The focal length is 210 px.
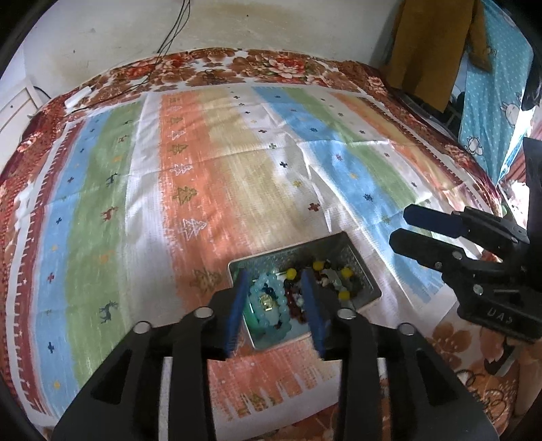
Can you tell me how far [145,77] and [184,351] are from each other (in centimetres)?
96.3

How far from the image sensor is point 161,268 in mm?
232

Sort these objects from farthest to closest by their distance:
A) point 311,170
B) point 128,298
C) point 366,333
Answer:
point 311,170 > point 128,298 > point 366,333

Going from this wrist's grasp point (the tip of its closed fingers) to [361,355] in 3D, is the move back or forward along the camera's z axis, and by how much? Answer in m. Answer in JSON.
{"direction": "back", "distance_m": 0.077}

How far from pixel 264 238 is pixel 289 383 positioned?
191 millimetres

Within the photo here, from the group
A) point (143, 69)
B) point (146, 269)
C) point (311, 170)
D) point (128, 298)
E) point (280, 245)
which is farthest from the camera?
point (143, 69)

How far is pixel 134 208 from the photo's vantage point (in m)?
0.274

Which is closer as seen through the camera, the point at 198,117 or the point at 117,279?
the point at 117,279

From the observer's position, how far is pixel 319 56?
2.881 feet

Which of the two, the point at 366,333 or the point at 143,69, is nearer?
the point at 366,333

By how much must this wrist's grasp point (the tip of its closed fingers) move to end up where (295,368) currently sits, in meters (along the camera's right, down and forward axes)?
(0.023, 0.125, 0.059)

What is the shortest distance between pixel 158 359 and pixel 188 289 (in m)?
0.188

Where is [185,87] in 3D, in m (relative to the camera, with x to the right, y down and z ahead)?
(-0.315, -0.483, 0.570)

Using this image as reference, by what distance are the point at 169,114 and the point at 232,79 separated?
353 mm

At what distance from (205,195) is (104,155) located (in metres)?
0.290

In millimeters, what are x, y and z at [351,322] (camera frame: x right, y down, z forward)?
(30, 38, 70)

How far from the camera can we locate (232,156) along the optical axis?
0.378 metres

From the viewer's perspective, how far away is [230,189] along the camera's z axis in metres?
0.334

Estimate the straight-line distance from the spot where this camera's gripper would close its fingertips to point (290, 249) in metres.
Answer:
0.084

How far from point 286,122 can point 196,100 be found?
281 mm

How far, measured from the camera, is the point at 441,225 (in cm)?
12.5

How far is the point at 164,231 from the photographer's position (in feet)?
0.868

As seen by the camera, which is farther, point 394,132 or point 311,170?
point 394,132

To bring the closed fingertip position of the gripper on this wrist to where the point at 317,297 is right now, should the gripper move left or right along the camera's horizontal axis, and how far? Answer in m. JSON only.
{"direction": "right", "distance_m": 0.020}

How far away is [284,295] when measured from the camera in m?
0.236

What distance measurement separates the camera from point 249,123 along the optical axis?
45.8 cm

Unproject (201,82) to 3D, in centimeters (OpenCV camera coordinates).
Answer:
(-26.8, -51.7, 60.3)
